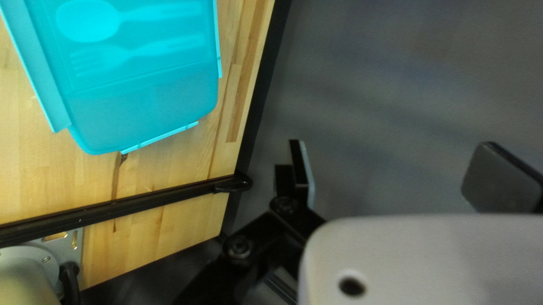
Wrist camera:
The vector from the surface at (218, 53) to the surface at (122, 182) has a length of 23.8 centimetres.
The vector from the surface at (212, 182) to the surface at (356, 255) has a length of 51.9 centimetres.
The vector from the surface at (299, 138) to the surface at (288, 89) has a length of 12.1 centimetres.
By my estimate, the surface at (288, 89) is 71.4 centimetres from the camera.
Seen from the camera, the surface at (299, 138) lies at a depth of 70.3 centimetres.
Measured from the camera, the closer of the surface at (122, 182) and the surface at (356, 255) is the surface at (356, 255).
Between the surface at (218, 53) and the surface at (212, 182), the nearer to the camera turns out to be the surface at (218, 53).
From where the picture was taken, the surface at (452, 89) is about 51.4 centimetres away.
